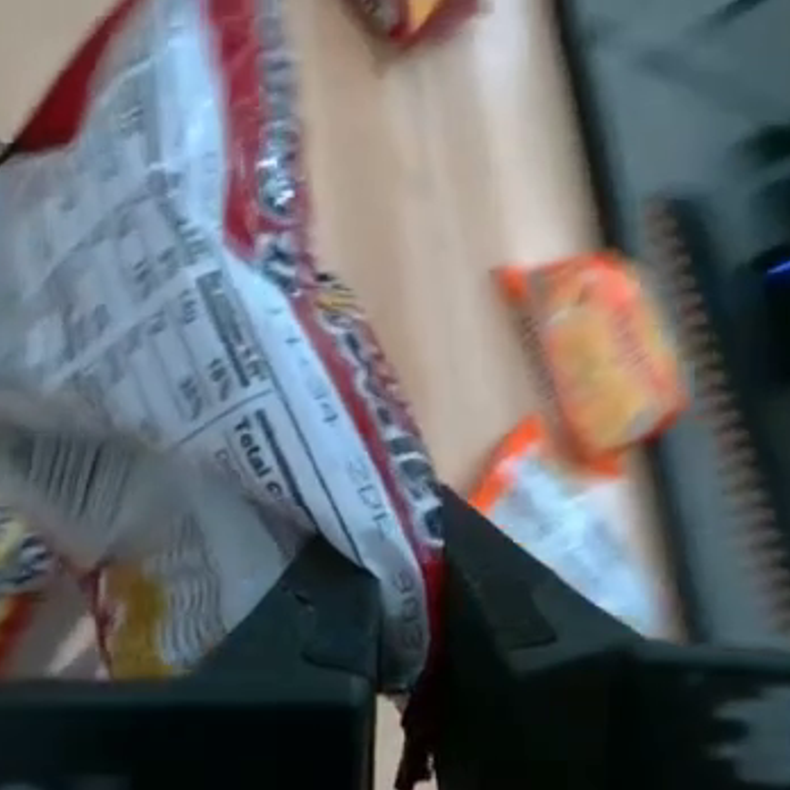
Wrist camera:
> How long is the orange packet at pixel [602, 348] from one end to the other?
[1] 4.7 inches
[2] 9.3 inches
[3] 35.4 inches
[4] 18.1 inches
[1] 4.7 inches
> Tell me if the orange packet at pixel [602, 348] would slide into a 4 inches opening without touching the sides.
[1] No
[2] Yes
[2] Yes
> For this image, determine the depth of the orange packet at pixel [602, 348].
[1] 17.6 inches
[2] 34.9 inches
[1] 17.6 inches
